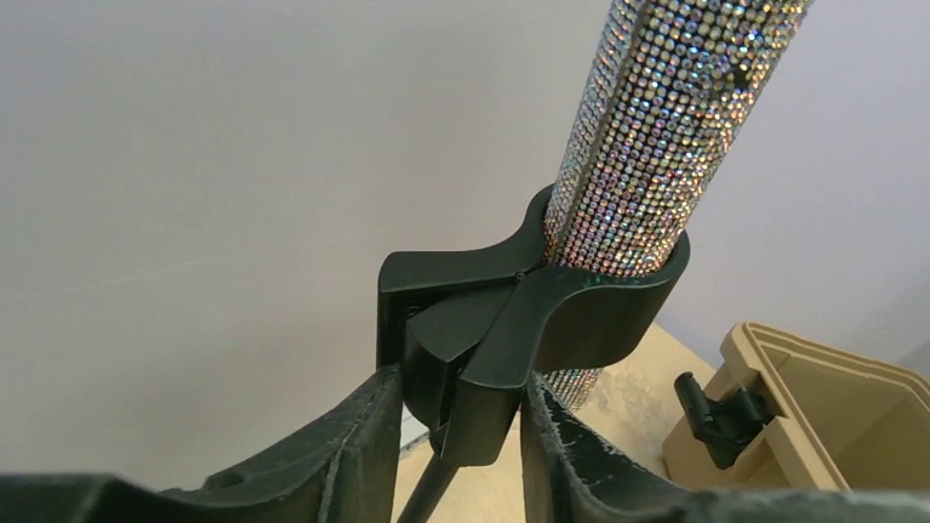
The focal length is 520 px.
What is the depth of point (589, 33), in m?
0.319
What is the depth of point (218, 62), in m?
0.174
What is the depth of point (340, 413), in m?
0.105
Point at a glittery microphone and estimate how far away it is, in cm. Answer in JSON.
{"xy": [660, 123], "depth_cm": 10.3}
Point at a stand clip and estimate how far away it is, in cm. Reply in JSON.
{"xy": [551, 322], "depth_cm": 12.8}
